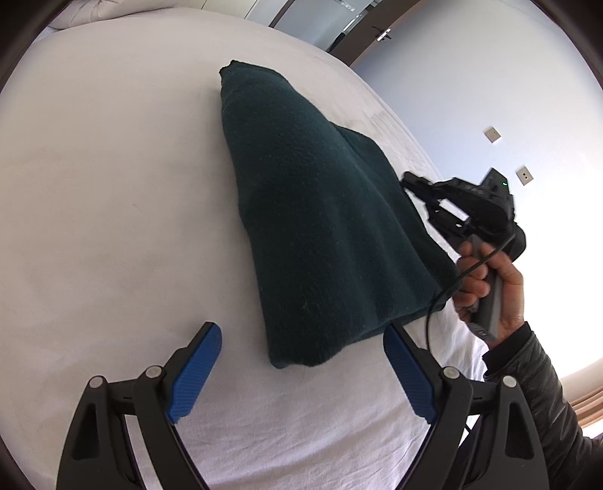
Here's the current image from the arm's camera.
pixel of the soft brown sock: no soft brown sock visible
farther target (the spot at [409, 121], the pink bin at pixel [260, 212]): no pink bin visible
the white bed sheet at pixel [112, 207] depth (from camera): 4 inches
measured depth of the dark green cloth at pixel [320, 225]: 5 inches
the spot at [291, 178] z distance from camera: 5 inches
